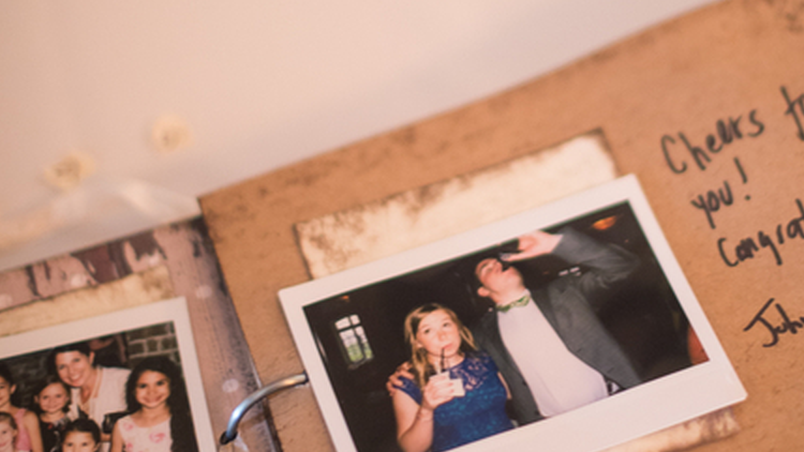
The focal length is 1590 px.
**Would you say the polaroid photo at (x=505, y=349) lies more than 90 centimetres from where the camera is?**
No.

**The spot at (x=240, y=0) is how far from the camera in cm? Round it. Use a full sentence.**
In this image, the depth of the spot at (x=240, y=0) is roughly 55 centimetres.

**I'd like to know the distance between the polaroid photo at (x=505, y=349) and the spot at (x=214, y=392). Give it in cm. Round it. Use a full sentence.**
From the polaroid photo at (x=505, y=349) to the spot at (x=214, y=392) it is 8 centimetres.

**I'd like to know which is nearer the camera: the spot at (x=214, y=392) or the spot at (x=381, y=0). Use a full sentence.**
For the spot at (x=214, y=392) versus the spot at (x=381, y=0), closer to the camera is the spot at (x=214, y=392).

**Please report the distance between the lens and the spot at (x=182, y=87). Give it in cm. Round it. Use a full sentence.**
The distance from the camera to the spot at (x=182, y=87) comes out to 53 centimetres.

